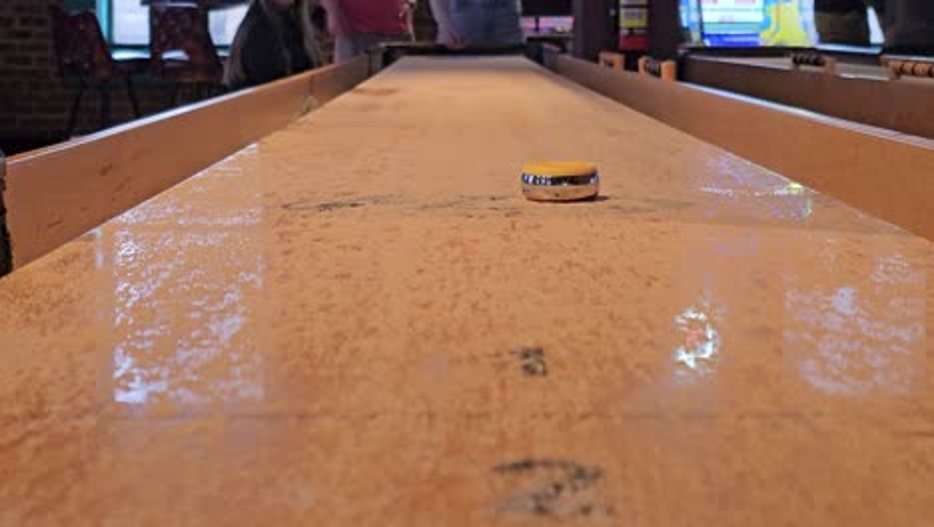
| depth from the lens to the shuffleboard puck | 138.4 centimeters. |
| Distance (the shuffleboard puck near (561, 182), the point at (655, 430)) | 49.4 centimeters. |
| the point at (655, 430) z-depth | 91.3 centimeters. |
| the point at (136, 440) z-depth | 90.9 centimeters. |
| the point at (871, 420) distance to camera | 92.5 centimeters. |
